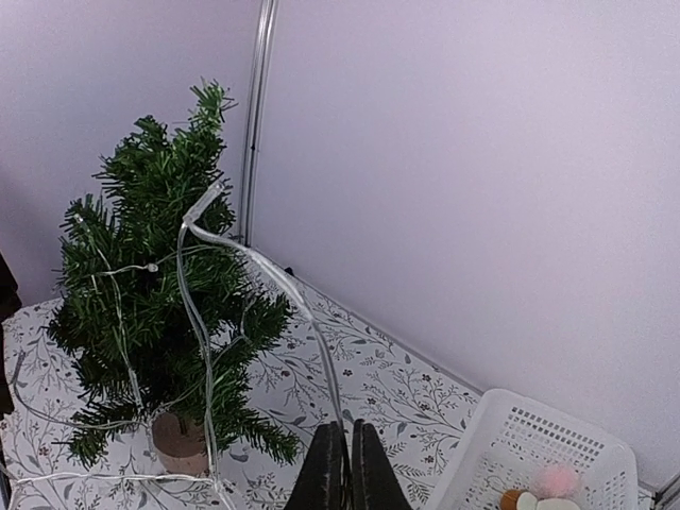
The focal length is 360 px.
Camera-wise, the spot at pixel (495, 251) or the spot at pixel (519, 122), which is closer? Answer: The spot at pixel (519, 122).
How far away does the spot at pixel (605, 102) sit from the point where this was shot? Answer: Approximately 38.4 cm.
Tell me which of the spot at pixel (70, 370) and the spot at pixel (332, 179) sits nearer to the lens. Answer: The spot at pixel (70, 370).
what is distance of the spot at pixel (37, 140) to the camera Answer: Approximately 52.1 cm.
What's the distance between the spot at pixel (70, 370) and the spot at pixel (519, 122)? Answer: Approximately 82.7 cm.
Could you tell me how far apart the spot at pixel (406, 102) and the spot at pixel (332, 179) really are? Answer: Approximately 24.1 cm.
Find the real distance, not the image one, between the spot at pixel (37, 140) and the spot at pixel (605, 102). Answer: Approximately 98.4 cm.
